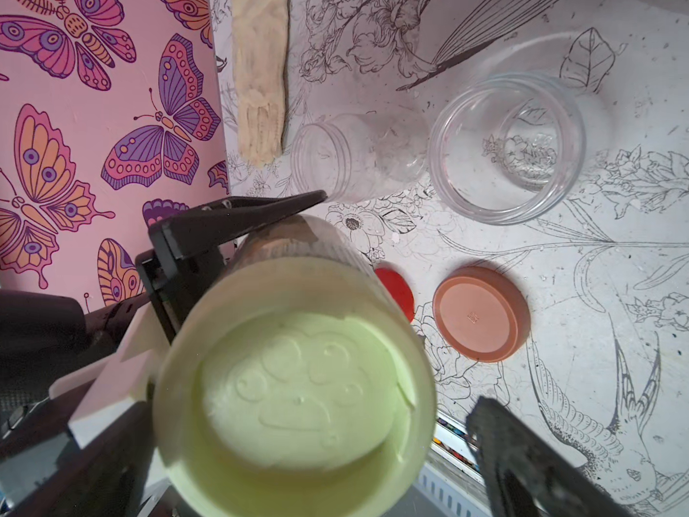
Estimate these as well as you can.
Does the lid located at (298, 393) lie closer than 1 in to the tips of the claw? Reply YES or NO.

YES

